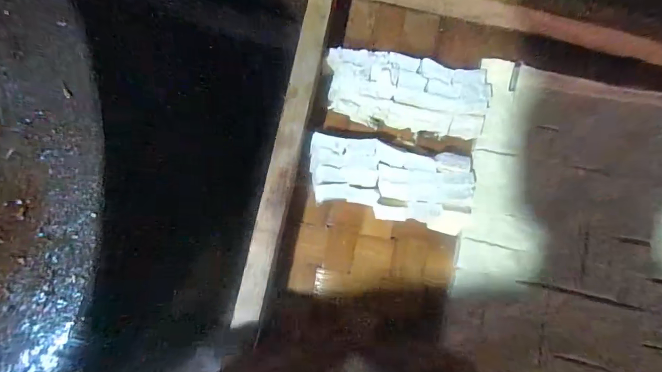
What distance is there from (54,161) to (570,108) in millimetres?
601

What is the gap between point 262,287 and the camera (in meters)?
0.361

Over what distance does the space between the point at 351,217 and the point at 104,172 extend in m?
0.304

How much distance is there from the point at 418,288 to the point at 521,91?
247 millimetres

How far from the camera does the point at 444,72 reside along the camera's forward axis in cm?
40.5

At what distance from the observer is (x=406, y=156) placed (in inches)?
15.50

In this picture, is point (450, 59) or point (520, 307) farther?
point (450, 59)

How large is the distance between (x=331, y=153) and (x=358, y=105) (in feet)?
0.199

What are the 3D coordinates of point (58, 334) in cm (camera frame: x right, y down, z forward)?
(-31.1, 16.9, 42.7)

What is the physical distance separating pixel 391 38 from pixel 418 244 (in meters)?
0.242

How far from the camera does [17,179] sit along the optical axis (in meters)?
0.441

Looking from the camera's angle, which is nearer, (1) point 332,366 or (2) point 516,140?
(1) point 332,366

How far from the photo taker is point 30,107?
17.55 inches

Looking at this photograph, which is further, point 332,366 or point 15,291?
point 15,291

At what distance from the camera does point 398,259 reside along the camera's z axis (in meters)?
0.415

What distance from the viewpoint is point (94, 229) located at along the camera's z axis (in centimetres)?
44.4

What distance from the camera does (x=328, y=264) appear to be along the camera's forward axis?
0.407m

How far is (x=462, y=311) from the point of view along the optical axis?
0.403 m

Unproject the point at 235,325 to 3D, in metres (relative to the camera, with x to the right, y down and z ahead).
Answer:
(-0.089, 0.131, 0.351)

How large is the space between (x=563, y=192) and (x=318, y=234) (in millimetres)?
279

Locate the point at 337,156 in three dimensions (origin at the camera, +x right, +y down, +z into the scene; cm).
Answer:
(0.6, -3.1, 39.0)
